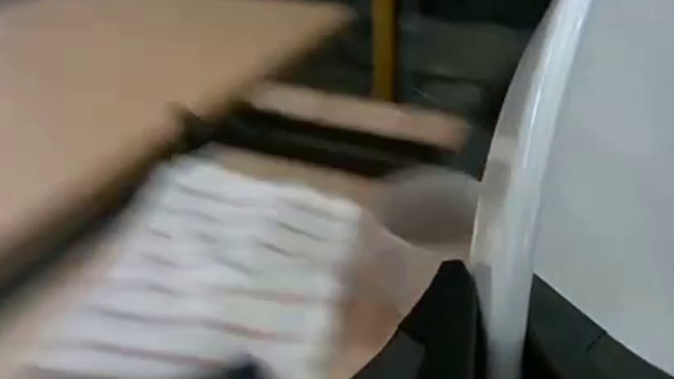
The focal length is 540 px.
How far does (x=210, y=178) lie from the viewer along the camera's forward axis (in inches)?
22.99

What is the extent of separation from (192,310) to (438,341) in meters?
0.391

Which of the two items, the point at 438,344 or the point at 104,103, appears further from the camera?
the point at 104,103

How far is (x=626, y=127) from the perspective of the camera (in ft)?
0.448

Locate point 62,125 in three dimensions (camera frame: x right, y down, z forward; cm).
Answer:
(-33.6, -7.9, 72.0)

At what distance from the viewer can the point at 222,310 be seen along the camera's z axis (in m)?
0.433

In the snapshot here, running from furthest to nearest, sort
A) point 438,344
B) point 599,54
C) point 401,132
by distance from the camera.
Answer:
point 401,132, point 599,54, point 438,344

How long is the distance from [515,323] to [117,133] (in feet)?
2.300

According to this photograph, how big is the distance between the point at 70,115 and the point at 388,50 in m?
0.504

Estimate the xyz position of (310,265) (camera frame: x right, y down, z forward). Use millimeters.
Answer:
(-21, 66, 479)

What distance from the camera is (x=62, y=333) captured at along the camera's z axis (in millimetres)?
430

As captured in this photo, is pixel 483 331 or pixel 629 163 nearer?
pixel 483 331

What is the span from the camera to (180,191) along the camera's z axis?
56.4cm

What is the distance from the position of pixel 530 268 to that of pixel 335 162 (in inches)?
22.81

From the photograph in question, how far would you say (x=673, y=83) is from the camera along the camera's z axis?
14.5cm

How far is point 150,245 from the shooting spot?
49.9 cm

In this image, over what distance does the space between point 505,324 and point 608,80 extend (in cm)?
8.5

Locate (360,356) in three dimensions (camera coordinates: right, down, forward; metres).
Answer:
(0.019, 0.126, 0.407)

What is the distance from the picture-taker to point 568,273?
0.131 metres

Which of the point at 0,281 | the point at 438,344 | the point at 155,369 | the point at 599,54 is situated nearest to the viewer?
the point at 438,344

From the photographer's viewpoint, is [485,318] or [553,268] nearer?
[485,318]

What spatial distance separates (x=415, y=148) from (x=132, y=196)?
1.074ft

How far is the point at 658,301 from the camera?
6.10 inches
